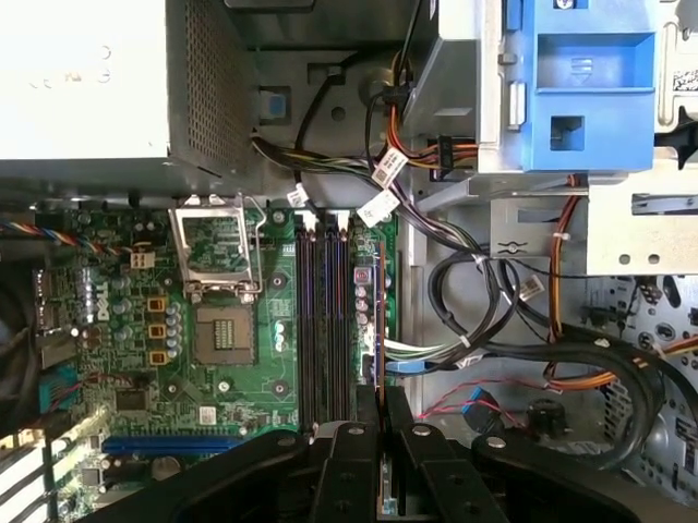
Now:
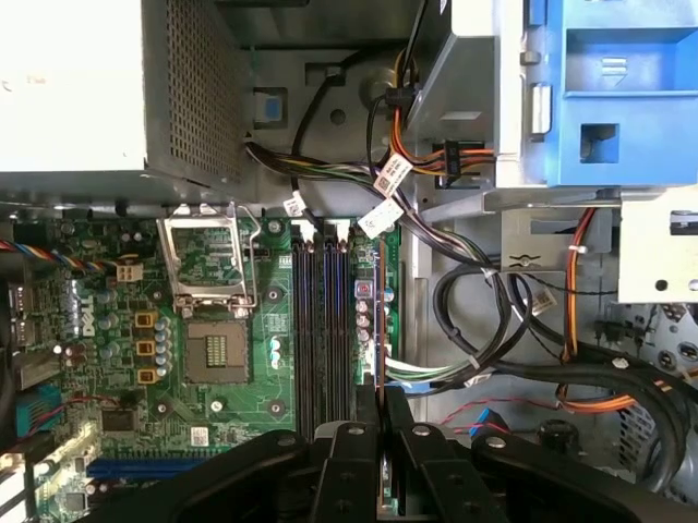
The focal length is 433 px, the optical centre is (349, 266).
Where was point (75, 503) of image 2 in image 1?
[91, 478]
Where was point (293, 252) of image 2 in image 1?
[297, 240]
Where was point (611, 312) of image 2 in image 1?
[596, 298]
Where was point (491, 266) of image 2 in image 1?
[481, 252]
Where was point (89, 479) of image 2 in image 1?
[104, 455]
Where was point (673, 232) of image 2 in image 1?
[634, 212]
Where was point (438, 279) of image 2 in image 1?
[433, 267]
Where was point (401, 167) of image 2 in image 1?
[398, 160]
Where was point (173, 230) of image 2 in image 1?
[184, 219]
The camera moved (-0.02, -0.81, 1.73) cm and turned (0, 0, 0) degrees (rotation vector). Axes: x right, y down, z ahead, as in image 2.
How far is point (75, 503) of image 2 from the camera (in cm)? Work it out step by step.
Same point in image 1: (91, 478)
Lens distortion: small
Without the rotation = (91, 478) rotated by (0, 0, 0) degrees = (91, 478)
Disparity in y = 478 - 503 = -25 px
Pixels from centre = 478 - 266 = 212 px
Depth = (focal length × move down - pixels from centre × move ahead) / disparity = (433 × (-0.81) - 212 × 1.73) / (-25) = (-350.73 - 366.76) / (-25) = -717.49 / (-25) = 28.7 cm
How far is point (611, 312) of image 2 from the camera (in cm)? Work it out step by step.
Same point in image 1: (596, 298)
Lens distortion: small
Without the rotation = (596, 298) rotated by (0, 0, 0) degrees = (596, 298)
Disparity in x = 596 - 611 = -15 px
Pixels from centre = 596 - 349 = 247 px
Depth = (focal length × move right - pixels from centre × move ahead) / disparity = (433 × (-0.02) - 247 × 1.73) / (-15) = (-8.66 - 427.31) / (-15) = -435.97 / (-15) = 29.1 cm
